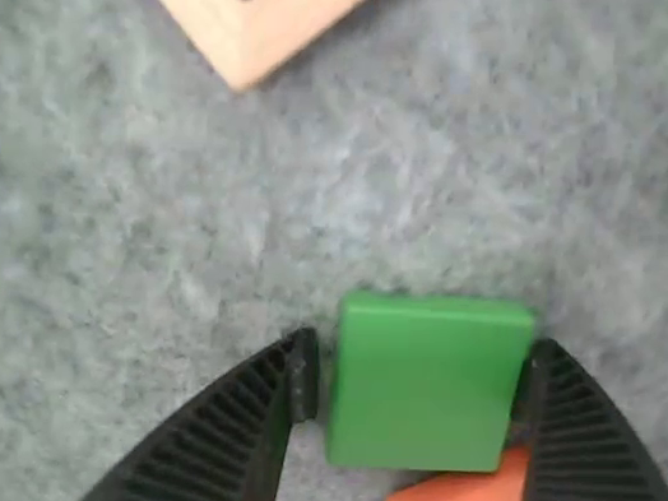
**Question:** Please report the distance between the lens and pixel (69, 22). I need it in cm. Tell me briefly.
**Answer:** Roughly 9.4 centimetres from the viewpoint.

**Question:** Tell me how far it is between pixel (287, 471) and pixel (397, 496). I need it in cm. Tell me briefly.
**Answer:** Around 2.5 centimetres, point to point.

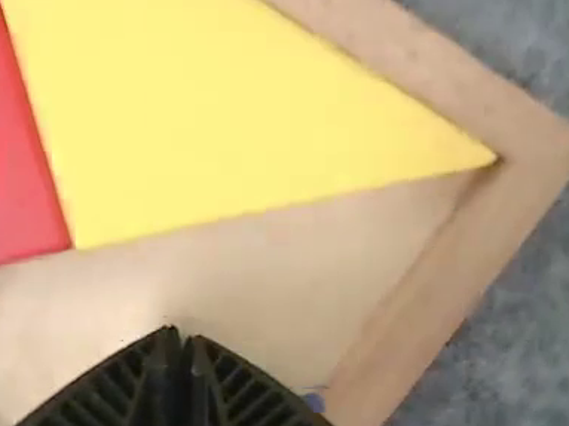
**Question:** Please report the distance between the lens and pixel (269, 309). I need it in cm. Tell me briefly.
**Answer:** Roughly 11.8 centimetres from the viewpoint.

**Question:** Tell me how far it is between pixel (269, 309) and pixel (387, 147). I need it in cm. Tell me briefly.
**Answer:** Around 3.4 centimetres, point to point.

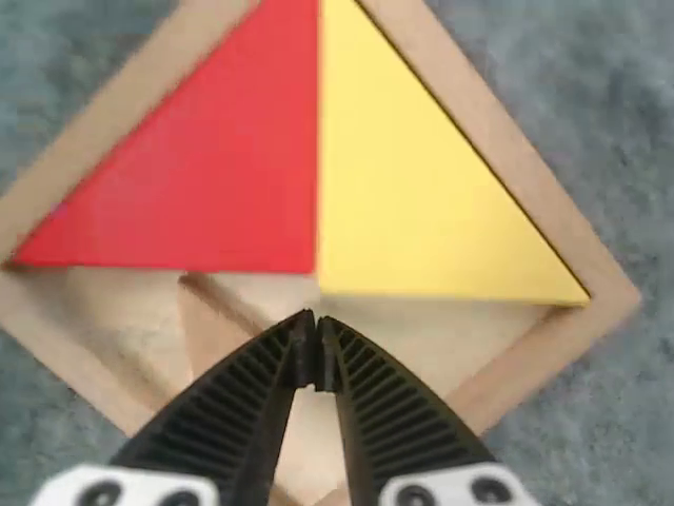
**Question:** Please report the distance between the lens and pixel (506, 134). I need it in cm. Tell me briefly.
**Answer:** Roughly 11.1 centimetres from the viewpoint.

**Question:** Tell me how far it is between pixel (628, 461) and pixel (506, 134). I need it in cm. Tell me briefly.
**Answer:** Around 10.3 centimetres, point to point.

